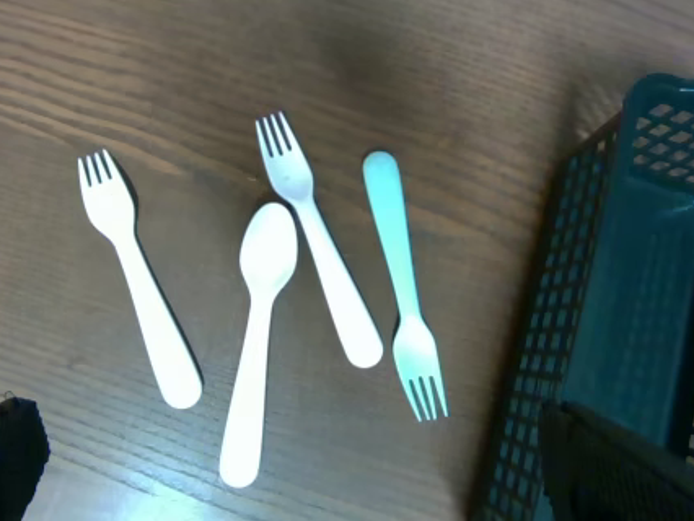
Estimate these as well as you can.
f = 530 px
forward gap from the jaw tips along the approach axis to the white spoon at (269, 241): 8 in
